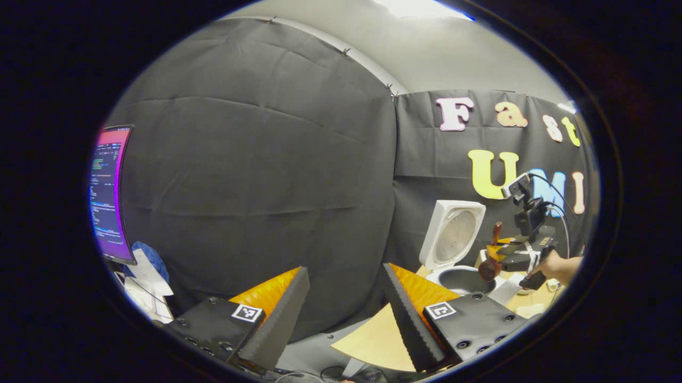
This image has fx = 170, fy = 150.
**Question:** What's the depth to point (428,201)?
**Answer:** Around 1.03 m.

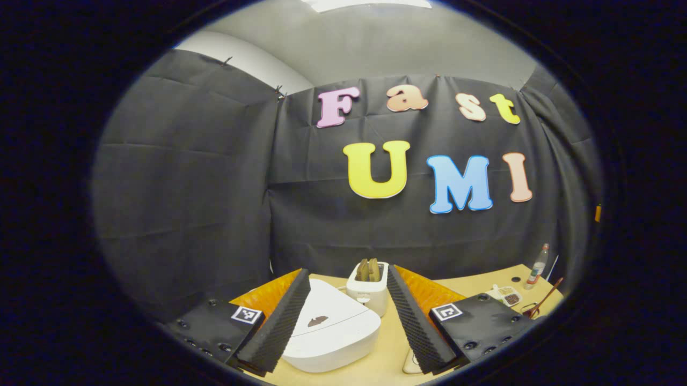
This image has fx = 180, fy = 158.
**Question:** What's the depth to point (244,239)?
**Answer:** Around 0.69 m.

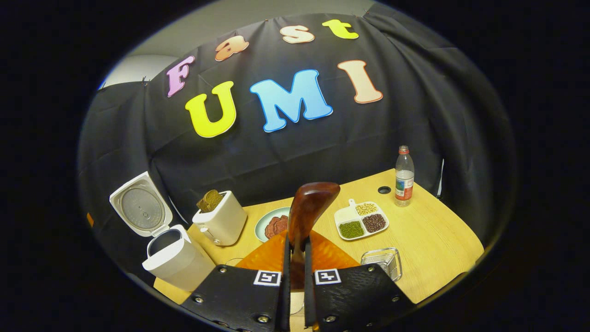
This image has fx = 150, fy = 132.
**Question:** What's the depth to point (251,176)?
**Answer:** Around 0.74 m.

